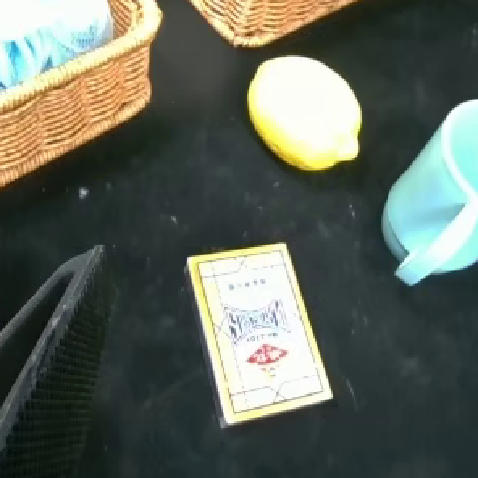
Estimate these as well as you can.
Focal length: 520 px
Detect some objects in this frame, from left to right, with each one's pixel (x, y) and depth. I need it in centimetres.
1. playing card box: [264, 357], 28.8 cm
2. yellow lemon: [301, 107], 33.0 cm

